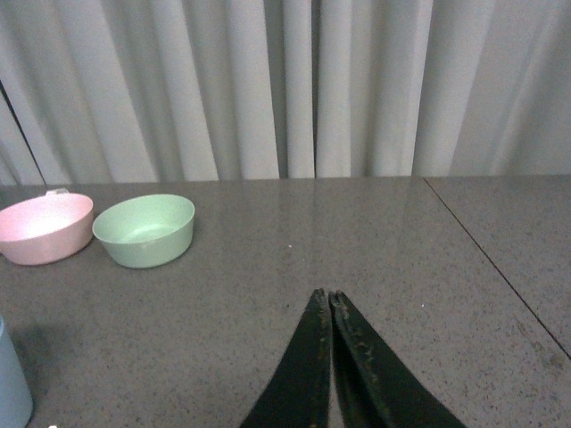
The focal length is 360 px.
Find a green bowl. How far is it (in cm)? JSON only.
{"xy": [145, 231], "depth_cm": 47.9}
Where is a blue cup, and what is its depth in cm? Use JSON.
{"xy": [16, 405], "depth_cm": 24.2}
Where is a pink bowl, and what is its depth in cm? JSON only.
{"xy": [45, 242], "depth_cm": 40.1}
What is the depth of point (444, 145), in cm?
61.5
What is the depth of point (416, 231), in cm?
47.4
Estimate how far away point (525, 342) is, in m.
0.31
